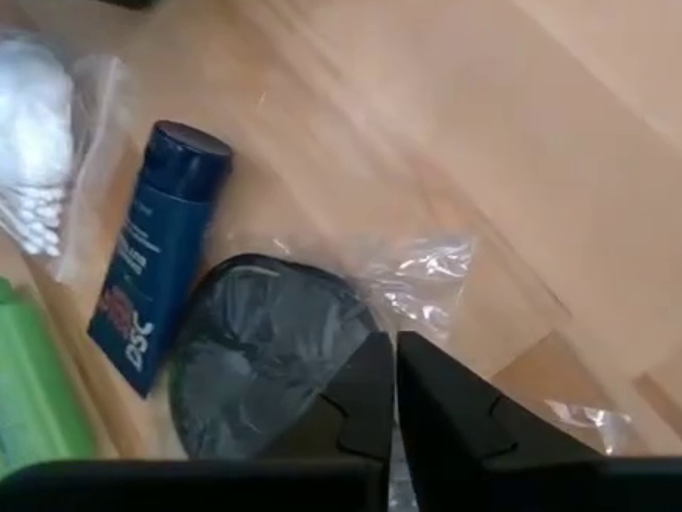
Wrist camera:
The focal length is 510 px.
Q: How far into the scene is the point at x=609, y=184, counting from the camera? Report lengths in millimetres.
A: 133
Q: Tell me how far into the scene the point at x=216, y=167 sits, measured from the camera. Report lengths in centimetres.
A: 17.5
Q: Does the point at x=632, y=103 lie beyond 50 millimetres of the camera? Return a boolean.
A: true
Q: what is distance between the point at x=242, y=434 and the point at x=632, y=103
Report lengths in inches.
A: 5.8
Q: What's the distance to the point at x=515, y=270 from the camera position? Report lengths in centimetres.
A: 14.3
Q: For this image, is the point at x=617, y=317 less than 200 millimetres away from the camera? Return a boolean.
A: true
